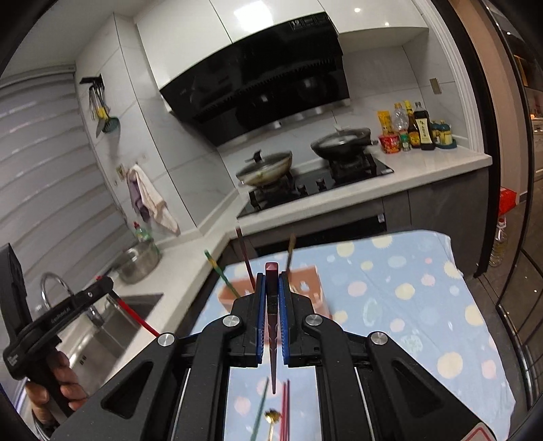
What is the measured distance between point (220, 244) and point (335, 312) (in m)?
0.576

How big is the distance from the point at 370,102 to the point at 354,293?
116.6 cm

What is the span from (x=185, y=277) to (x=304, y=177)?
0.844m

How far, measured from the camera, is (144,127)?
74.3cm

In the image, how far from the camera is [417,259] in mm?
425

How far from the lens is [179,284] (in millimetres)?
650

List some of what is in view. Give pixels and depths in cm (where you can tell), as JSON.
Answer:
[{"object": "sink", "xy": [112, 326], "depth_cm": 63.3}, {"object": "green chopstick", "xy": [220, 273], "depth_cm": 40.6}, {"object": "pink holder", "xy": [305, 288], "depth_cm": 38.2}, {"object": "dark maroon chopstick", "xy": [272, 339]}]

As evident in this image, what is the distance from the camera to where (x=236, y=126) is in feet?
3.746

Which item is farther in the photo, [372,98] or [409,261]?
[372,98]

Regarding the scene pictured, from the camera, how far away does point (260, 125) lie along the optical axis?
1149 millimetres

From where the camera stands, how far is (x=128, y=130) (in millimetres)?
756

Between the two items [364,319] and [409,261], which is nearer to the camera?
[364,319]

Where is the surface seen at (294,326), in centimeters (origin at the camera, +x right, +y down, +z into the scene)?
(0.8, 3.8, 7.4)

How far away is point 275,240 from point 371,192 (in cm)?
44.6

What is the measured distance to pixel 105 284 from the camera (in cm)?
17.7

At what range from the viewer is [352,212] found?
792 millimetres

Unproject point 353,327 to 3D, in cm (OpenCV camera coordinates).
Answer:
(15.7, 19.5, 35.9)

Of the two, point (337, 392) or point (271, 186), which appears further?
point (271, 186)
